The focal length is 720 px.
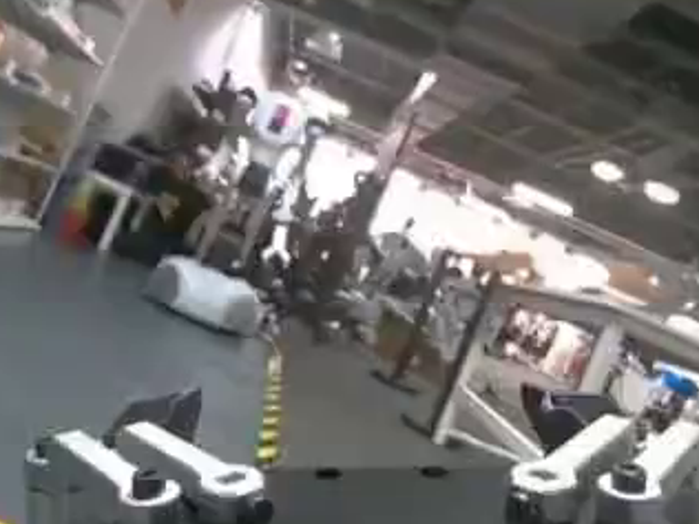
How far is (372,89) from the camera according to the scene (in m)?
7.46

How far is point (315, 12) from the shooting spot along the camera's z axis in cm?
713.4

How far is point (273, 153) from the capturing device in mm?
4022

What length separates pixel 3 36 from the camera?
304.5cm

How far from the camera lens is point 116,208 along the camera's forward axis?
5203 millimetres

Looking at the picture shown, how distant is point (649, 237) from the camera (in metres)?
7.28

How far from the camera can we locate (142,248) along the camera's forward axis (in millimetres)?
5272

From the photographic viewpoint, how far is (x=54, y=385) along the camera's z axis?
1.90 m

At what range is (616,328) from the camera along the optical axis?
208.0 cm
